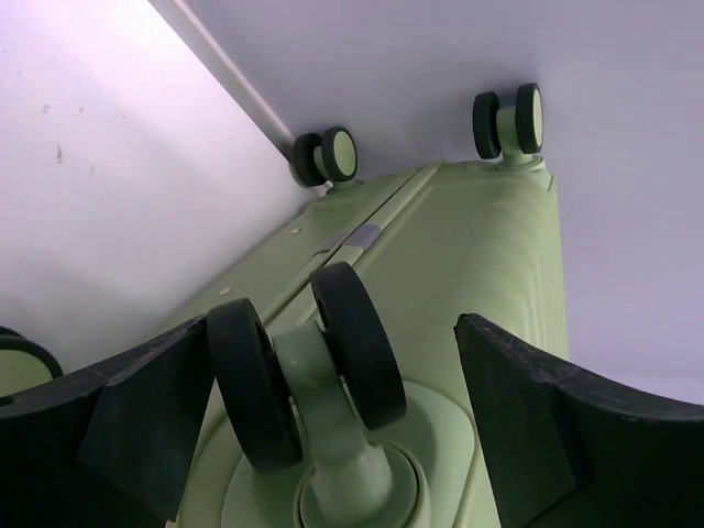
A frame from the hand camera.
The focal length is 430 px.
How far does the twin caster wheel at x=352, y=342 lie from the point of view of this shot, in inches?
~4.5 in
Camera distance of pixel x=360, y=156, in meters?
~0.464 m
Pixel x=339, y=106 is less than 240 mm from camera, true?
no
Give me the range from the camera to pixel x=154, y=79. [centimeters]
~30.5 cm
